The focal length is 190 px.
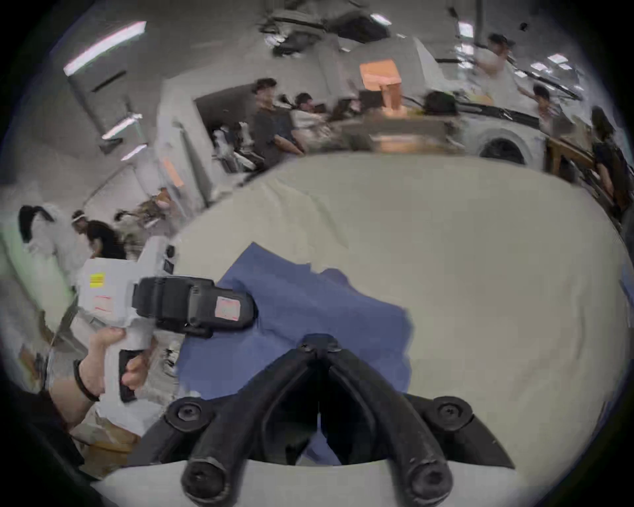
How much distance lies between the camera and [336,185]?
68.6cm

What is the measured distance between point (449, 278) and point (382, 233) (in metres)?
0.17

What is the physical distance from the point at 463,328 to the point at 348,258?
23.5 centimetres

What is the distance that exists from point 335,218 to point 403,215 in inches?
6.91

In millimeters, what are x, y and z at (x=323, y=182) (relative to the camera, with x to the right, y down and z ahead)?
(26, -305, 760)

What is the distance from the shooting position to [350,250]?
375 mm

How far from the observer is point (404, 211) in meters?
0.44

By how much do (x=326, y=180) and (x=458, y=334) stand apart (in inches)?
28.77

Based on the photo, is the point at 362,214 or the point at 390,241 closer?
the point at 390,241

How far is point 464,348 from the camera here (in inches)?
6.66

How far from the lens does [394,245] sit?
35.1 cm

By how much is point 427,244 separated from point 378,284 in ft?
0.45

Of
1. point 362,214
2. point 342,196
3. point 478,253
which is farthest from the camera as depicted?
point 342,196

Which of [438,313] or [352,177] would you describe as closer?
[438,313]

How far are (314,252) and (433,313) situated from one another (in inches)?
10.32

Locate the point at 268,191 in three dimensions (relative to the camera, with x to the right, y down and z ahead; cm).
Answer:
(-23.0, -29.9, 85.2)

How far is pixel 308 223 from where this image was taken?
50.6 centimetres

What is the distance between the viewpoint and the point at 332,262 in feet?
1.19

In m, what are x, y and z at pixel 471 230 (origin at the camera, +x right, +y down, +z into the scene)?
(0.334, -0.051, 0.314)

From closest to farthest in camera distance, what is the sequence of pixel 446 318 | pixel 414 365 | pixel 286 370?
pixel 286 370
pixel 414 365
pixel 446 318

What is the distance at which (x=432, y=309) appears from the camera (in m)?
0.23

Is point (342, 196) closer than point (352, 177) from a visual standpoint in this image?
Yes

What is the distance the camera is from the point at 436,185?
0.51m
